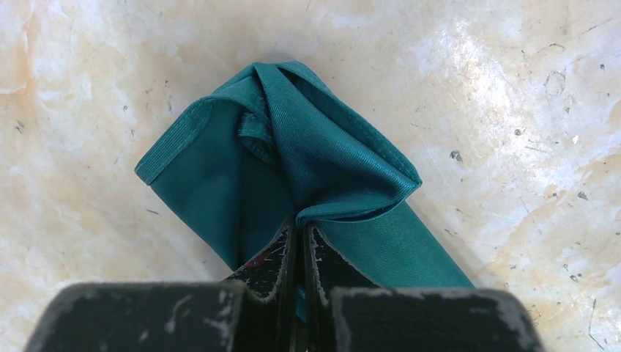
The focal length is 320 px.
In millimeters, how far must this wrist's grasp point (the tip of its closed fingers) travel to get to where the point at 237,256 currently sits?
42

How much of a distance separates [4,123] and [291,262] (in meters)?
0.186

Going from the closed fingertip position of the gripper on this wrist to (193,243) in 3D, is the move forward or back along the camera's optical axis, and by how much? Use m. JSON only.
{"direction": "forward", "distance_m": 0.026}

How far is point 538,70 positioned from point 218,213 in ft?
0.493

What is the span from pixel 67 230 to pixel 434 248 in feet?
0.682

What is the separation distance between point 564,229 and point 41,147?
0.267m

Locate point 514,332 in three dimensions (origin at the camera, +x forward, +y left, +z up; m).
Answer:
(0.030, -0.020, -0.015)

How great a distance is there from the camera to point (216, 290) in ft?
0.108

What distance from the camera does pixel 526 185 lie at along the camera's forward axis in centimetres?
13.8

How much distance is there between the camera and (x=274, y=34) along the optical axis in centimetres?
13.4

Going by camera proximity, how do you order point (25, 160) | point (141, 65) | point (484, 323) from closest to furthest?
point (484, 323) < point (141, 65) < point (25, 160)

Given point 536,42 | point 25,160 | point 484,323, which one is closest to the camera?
point 484,323

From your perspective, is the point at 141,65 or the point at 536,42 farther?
the point at 141,65

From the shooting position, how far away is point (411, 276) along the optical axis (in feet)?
0.495

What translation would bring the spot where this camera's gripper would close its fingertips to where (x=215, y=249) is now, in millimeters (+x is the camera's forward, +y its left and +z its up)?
(13, 45, -16)

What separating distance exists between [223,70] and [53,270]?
17.5cm

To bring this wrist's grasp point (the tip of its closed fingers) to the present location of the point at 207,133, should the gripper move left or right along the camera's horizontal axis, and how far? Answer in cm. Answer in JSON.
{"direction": "left", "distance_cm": 4.2}

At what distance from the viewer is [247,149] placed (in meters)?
0.144

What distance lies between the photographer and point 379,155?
0.132 m

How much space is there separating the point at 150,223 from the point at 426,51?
164 millimetres

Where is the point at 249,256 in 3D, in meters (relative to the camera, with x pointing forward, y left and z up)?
(0.163, 0.032, -0.040)

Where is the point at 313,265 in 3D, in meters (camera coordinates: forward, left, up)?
(0.088, -0.001, -0.024)

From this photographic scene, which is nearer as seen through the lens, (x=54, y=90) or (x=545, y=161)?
(x=545, y=161)

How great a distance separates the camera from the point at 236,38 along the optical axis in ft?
0.451

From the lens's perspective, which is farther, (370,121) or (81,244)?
(81,244)

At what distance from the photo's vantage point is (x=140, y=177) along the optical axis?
5.96 inches

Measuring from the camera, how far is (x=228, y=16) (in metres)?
0.135
